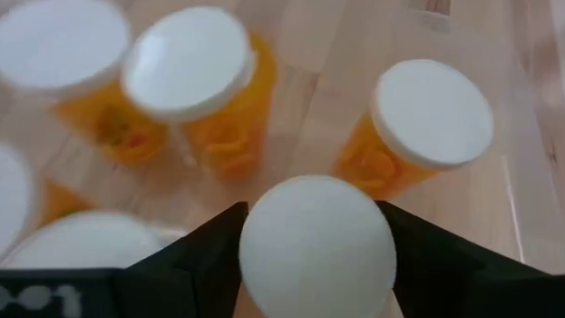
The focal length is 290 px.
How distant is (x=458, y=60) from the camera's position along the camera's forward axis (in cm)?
22.3

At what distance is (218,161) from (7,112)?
5.73 inches

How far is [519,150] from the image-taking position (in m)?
0.189

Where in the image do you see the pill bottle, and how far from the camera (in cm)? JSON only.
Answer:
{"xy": [318, 261], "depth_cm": 7.9}

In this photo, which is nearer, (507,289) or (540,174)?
(507,289)

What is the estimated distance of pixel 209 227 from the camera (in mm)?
82

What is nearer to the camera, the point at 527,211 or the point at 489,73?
the point at 527,211

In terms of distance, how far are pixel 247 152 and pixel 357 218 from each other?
2.87 inches

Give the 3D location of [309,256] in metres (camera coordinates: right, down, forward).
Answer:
(0.007, 0.027, 0.080)

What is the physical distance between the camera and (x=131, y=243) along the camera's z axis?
0.078 m

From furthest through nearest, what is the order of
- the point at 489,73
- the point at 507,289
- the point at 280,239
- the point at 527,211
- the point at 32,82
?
the point at 489,73, the point at 527,211, the point at 32,82, the point at 280,239, the point at 507,289

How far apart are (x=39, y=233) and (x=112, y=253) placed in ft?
0.069

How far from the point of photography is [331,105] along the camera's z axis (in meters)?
0.196

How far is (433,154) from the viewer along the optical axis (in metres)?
0.099

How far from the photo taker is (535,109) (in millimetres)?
205

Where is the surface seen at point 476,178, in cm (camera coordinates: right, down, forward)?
(12.0, 1.2, 17.8)

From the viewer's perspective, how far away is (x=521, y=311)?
0.045m

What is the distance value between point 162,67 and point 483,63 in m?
0.233
